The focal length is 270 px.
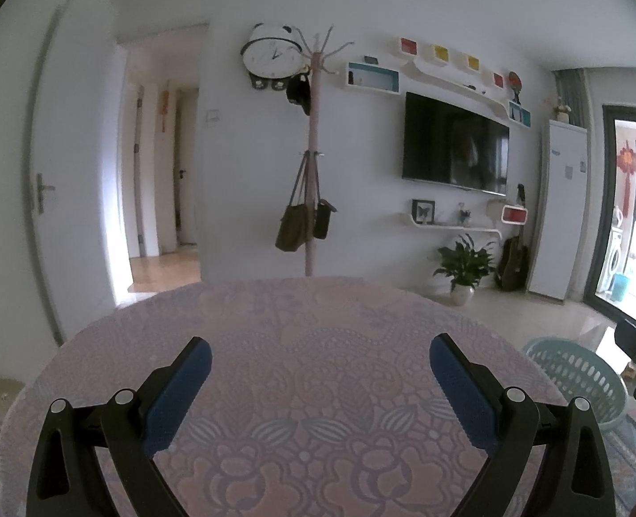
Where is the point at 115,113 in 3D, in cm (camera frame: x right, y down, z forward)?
(-160.9, -115.7, 148.9)

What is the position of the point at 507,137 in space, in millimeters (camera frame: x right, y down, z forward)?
(1613, -1047, 1757)

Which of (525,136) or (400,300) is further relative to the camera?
(525,136)

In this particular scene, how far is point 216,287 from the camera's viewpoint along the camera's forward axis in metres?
0.40

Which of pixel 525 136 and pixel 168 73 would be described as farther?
pixel 168 73

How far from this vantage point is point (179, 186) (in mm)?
3078

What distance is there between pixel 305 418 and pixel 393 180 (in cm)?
176.9

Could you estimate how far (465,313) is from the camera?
1.76 metres

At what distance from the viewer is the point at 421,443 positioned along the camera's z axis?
159 millimetres

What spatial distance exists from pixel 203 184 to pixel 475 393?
5.794ft

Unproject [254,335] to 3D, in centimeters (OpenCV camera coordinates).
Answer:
(-7.1, 8.6, 29.3)

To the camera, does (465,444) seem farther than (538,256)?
No

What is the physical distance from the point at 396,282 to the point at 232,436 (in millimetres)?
1934

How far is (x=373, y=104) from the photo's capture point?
1558 mm

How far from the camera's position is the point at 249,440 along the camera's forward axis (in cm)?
16.4

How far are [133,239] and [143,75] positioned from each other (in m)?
1.90

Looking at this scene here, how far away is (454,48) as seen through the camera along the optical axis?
1.47 metres

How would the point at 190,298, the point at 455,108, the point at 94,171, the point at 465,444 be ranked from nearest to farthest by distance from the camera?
the point at 465,444 → the point at 190,298 → the point at 94,171 → the point at 455,108

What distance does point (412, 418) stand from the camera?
0.18 m

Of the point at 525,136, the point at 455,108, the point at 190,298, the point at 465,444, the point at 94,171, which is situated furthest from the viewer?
the point at 525,136

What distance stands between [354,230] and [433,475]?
1720 millimetres

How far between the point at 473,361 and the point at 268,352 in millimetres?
219

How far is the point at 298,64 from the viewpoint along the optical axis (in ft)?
4.54
